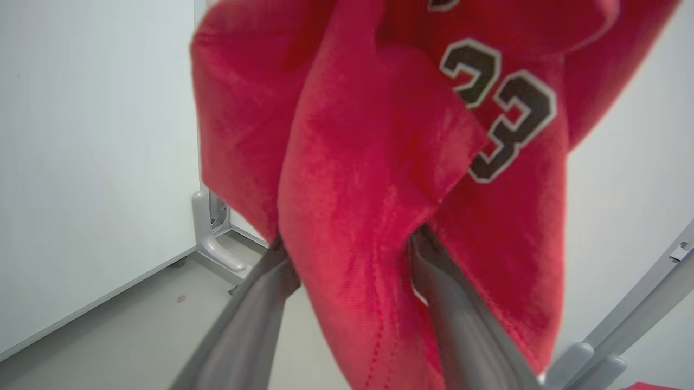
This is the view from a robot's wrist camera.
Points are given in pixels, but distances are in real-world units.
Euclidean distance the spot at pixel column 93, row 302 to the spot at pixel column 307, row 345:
0.475 meters.
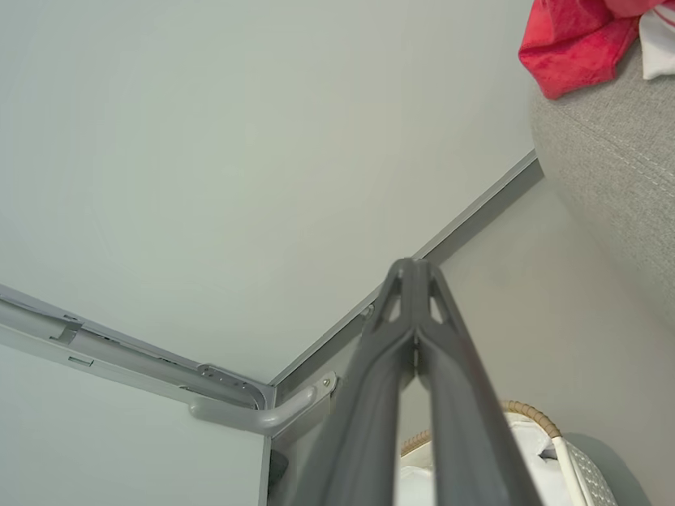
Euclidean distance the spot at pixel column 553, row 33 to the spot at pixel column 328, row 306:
0.681 meters.
